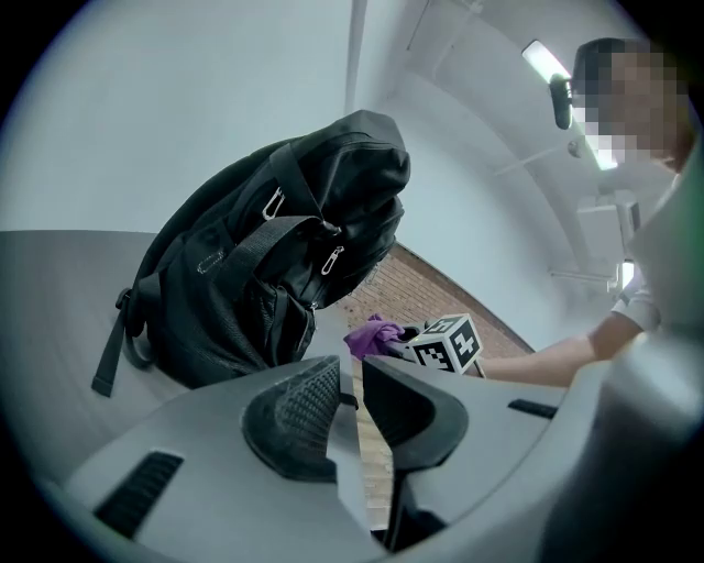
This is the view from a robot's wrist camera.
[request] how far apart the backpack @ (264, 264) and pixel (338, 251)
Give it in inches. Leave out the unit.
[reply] 4.1
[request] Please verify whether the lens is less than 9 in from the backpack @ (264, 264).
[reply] Yes.
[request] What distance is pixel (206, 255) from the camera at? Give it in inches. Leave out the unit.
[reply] 5.5
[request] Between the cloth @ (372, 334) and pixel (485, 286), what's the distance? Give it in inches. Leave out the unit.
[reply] 90.4
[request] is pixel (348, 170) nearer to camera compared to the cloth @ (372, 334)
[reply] Yes.
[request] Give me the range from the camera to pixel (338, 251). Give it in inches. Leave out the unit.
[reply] 9.1
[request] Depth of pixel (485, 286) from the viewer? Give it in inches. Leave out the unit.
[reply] 72.8
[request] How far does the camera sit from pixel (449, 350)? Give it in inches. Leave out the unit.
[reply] 7.3
